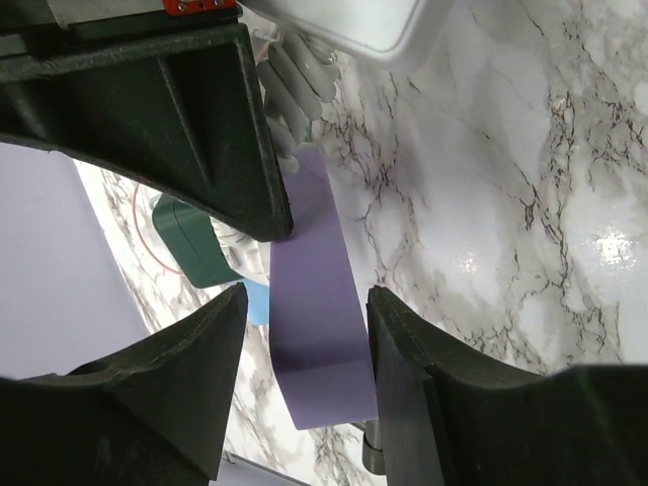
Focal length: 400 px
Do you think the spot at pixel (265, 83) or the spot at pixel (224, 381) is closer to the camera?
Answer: Going with the spot at pixel (224, 381).
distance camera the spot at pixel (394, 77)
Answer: 23.7 centimetres.
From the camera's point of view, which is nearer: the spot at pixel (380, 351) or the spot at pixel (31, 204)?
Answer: The nearer one is the spot at pixel (380, 351).
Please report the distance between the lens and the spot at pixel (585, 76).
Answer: About 17.9 centimetres.
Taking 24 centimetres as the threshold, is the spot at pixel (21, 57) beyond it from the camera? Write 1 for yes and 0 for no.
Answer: 0
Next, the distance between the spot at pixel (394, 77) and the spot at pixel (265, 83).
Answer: Close to 11.9 centimetres.
